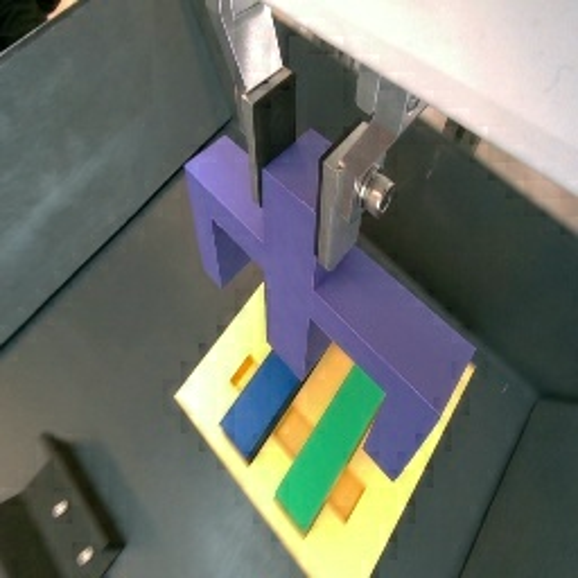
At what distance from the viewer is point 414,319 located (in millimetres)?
146

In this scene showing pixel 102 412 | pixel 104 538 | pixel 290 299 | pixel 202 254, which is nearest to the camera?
pixel 290 299

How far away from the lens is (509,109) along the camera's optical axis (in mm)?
62

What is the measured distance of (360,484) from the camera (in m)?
0.343

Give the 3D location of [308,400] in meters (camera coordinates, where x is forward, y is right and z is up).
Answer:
(0.373, 0.027, -0.089)

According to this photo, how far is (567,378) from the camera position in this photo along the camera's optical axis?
0.387m

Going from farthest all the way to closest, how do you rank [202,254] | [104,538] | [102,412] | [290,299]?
[102,412] > [104,538] > [202,254] > [290,299]

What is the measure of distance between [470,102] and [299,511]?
302 mm

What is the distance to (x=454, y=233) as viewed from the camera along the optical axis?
0.409m

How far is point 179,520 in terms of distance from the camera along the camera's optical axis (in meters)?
0.385

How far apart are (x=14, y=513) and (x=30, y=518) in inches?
0.61

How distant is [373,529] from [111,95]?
1.744ft

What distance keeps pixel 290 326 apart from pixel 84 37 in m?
0.495

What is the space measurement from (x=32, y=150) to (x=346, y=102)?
411 millimetres

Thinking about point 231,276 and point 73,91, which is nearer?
point 231,276

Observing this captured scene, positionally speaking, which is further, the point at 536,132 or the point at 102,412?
the point at 102,412

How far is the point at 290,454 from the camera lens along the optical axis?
0.355 metres

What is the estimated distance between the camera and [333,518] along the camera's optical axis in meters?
0.334

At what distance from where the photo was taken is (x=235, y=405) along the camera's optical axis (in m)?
0.346

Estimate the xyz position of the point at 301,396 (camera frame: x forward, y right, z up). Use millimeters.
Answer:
(375, 20, -86)

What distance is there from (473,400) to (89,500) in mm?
440

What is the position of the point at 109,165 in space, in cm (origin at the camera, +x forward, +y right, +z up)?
(50.7, -25.1, 13.3)

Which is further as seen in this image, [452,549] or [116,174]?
[116,174]
